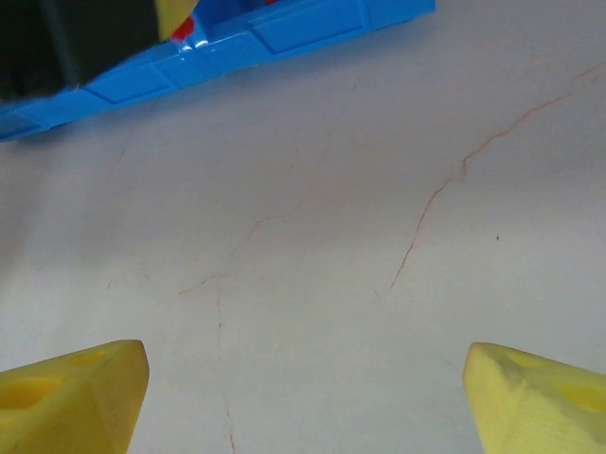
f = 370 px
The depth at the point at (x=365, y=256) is 23.1 centimeters.
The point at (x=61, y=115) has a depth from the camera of 32.4 centimeters.
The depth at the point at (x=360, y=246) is 23.4 centimeters.
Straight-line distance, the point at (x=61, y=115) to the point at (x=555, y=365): 38.3 centimeters.
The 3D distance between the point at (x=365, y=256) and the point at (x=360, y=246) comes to 0.8 centimeters.
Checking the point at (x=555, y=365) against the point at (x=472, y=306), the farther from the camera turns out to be the point at (x=472, y=306).
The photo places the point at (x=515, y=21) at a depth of 22.5 centimeters.
